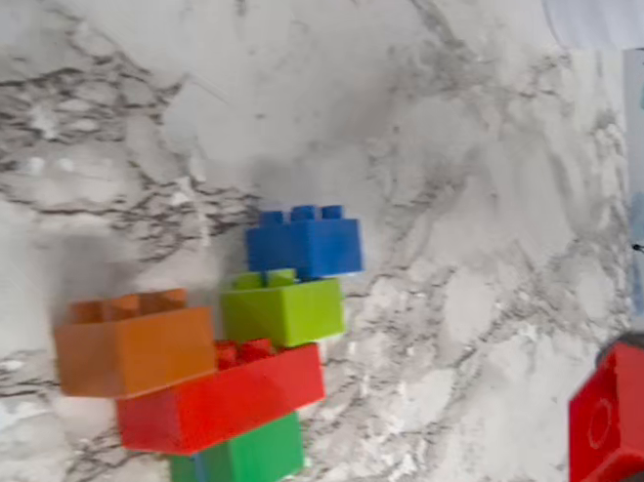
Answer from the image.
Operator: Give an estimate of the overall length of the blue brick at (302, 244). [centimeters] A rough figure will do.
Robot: ~4 cm.
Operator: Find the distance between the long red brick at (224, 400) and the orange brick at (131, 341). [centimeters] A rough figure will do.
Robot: ~4 cm.
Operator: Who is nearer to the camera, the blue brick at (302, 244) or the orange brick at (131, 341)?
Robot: The orange brick.
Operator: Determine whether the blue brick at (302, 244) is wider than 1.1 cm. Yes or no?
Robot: Yes.
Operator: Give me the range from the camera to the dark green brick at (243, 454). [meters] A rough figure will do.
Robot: ~0.21 m.
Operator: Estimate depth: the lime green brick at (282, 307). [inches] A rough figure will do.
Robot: ~9 in.
